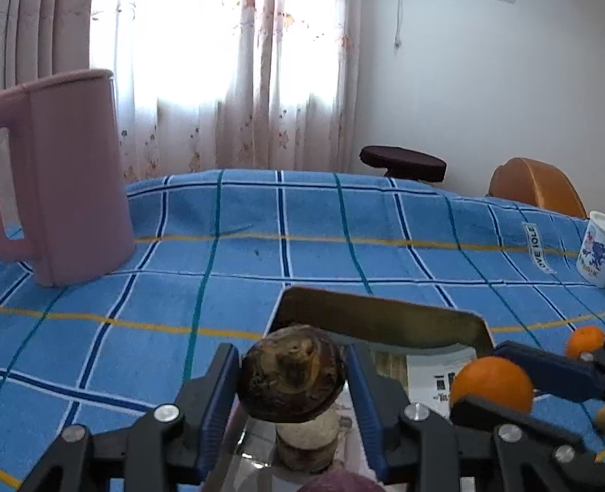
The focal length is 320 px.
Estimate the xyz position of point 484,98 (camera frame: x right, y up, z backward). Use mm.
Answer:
(1370, 1134, -1958)

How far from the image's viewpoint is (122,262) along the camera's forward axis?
1.031 feet

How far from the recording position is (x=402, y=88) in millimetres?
2228

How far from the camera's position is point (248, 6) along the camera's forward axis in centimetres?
105.5

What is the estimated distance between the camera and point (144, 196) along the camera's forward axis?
1.294ft

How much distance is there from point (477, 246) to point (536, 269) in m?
0.106

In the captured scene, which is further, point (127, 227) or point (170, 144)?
point (170, 144)

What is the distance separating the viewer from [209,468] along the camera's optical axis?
64 mm

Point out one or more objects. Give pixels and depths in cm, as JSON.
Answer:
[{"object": "tin", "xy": [380, 321], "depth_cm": 22.1}, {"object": "dark brown round fruit", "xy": [293, 379], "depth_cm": 10.3}, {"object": "pink jug", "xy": [49, 185], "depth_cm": 22.7}]

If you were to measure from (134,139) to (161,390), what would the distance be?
0.941m

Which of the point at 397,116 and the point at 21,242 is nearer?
the point at 21,242

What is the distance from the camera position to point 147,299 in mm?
258

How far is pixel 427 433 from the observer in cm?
6.4

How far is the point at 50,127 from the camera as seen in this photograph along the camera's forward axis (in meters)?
0.208

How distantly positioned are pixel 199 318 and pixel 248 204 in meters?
0.184

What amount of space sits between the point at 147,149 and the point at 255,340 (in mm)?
976

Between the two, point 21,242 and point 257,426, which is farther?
point 21,242

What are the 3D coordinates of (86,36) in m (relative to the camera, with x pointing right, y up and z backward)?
(-0.590, 0.608, -0.602)
